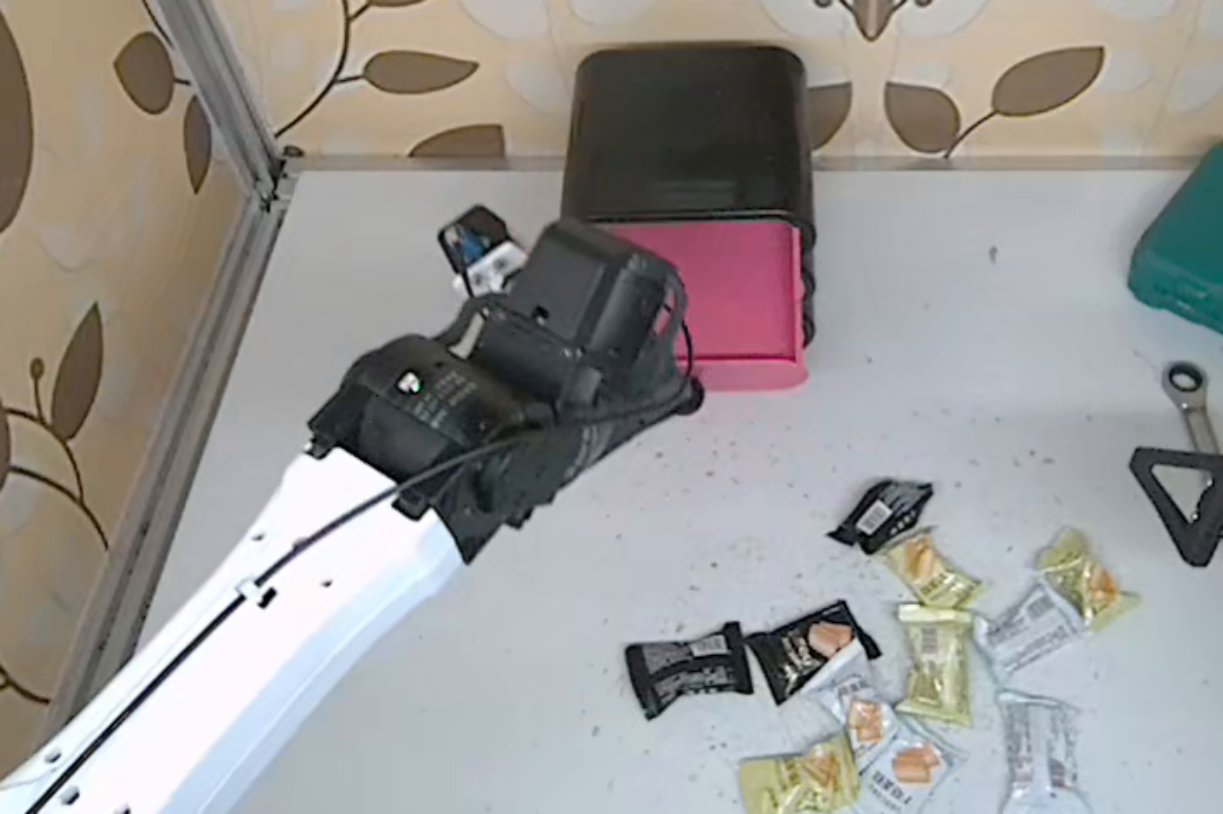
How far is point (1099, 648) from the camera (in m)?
0.920
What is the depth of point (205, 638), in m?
0.443
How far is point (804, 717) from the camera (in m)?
0.892
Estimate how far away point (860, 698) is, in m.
0.871
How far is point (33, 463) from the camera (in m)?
0.927
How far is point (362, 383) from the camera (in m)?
0.504
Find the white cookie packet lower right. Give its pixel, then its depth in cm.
(1041, 783), 84.6 cm
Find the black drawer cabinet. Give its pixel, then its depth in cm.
(660, 132), 107.3 cm
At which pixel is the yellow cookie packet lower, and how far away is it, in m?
(778, 787), 0.837 m
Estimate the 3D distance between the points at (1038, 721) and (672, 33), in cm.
64.0
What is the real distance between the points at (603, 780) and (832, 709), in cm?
16.3
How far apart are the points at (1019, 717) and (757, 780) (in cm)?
18.4
